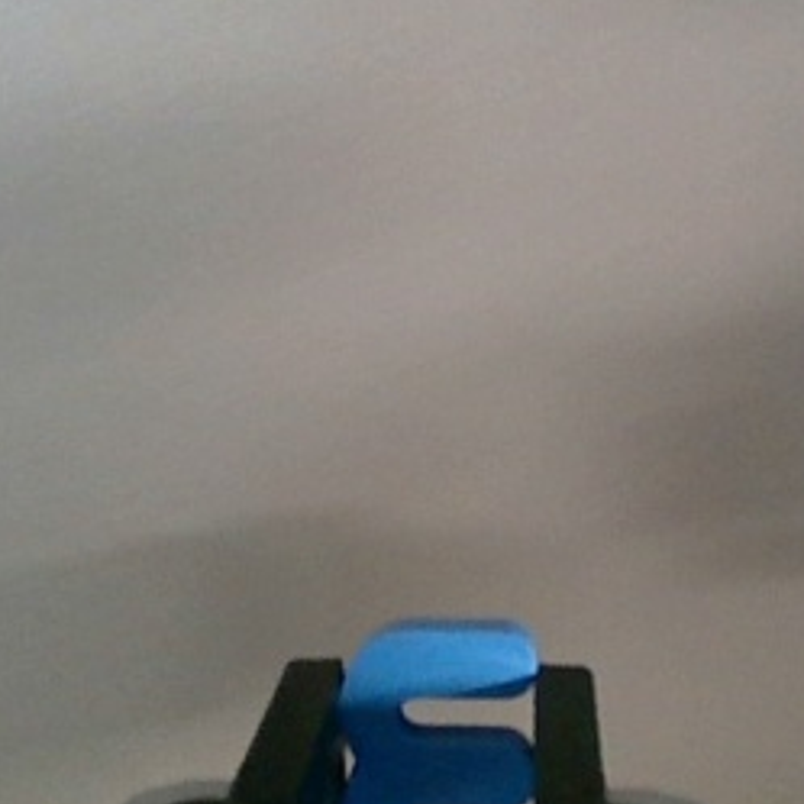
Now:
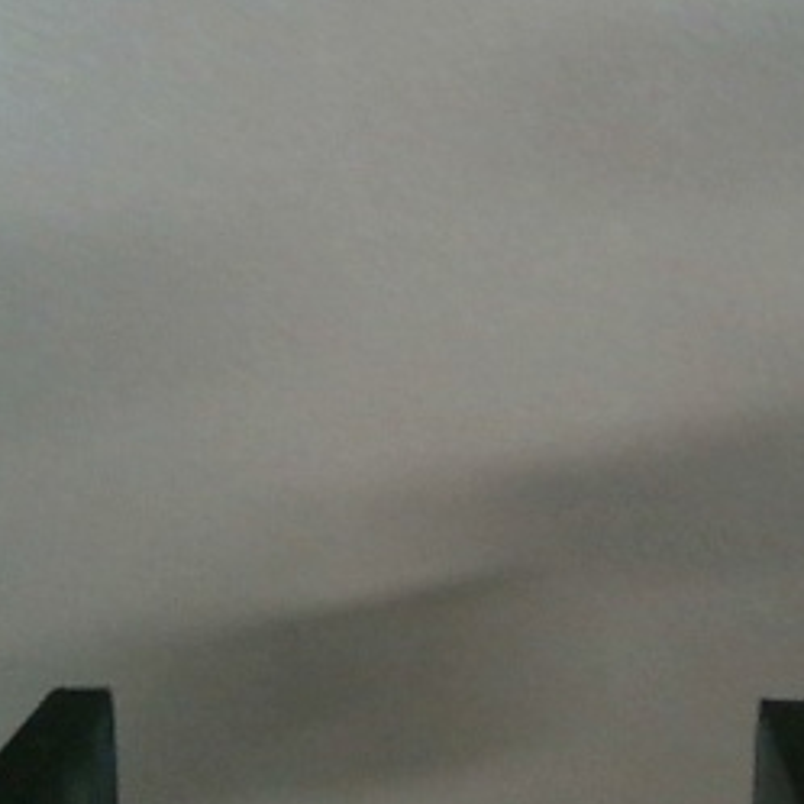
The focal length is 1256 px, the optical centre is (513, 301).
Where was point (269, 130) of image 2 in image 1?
[261, 179]
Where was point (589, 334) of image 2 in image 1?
[594, 360]
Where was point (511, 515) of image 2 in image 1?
[527, 536]
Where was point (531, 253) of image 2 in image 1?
[531, 285]
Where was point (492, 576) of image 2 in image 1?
[512, 593]
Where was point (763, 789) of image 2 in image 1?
on the gripper
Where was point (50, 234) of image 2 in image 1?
[56, 291]
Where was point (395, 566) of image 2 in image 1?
[417, 588]
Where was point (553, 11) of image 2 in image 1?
[539, 42]
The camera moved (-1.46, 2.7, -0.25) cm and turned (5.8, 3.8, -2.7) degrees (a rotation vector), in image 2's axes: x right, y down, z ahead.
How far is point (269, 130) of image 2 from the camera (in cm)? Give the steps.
In image 1: (261, 179)
Lens distortion: small
Without the rotation = (261, 179) rotated by (-5.8, -3.8, 2.7) degrees = (178, 292)
Disparity in y = 292 - 130 = 162 px
Pixels from centre = 292 - 301 = -9 px
Depth = (focal length · move down - pixels from centre · move ahead) / disparity = (1256 · 2.7 - (-9) · (-0.25)) / 162 = (3391.2 - 2.25) / 162 = 3388.95 / 162 = 20.9 cm
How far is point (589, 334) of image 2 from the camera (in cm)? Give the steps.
In image 1: (594, 360)
Lens distortion: small
Without the rotation = (594, 360) rotated by (-5.8, -3.8, 2.7) degrees = (505, 490)
Disparity in y = 490 - 334 = 156 px
Pixels from centre = 490 - 301 = 189 px
Depth = (focal length · move down - pixels from centre · move ahead) / disparity = (1256 · 2.7 - 189 · (-0.25)) / 156 = (3391.2 - (-47.25)) / 156 = 3438.45 / 156 = 22.0 cm
